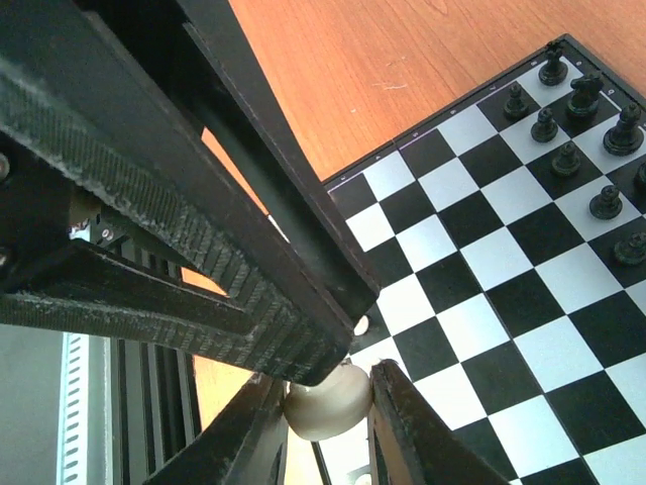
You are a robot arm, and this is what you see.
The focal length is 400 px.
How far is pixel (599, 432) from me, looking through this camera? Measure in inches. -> 7.7 inches
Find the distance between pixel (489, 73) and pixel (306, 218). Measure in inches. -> 11.9 inches
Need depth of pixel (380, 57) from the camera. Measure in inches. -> 14.5 inches
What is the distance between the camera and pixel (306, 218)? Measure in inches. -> 3.0 inches
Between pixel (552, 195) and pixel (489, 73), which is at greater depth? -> Pixel (489, 73)
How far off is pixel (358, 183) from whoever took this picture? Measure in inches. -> 12.2 inches
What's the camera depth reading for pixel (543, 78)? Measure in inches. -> 10.6 inches
